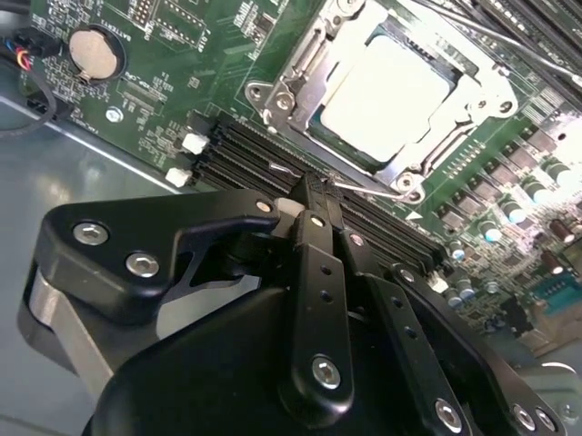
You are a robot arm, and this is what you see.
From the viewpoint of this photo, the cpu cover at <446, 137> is 6.3 in away.
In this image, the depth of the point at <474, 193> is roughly 7.0 in.
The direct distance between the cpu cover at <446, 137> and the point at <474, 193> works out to 1.5 in.
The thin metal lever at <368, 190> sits 7.2 in from the camera.
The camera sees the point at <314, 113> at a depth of 6.2 in.
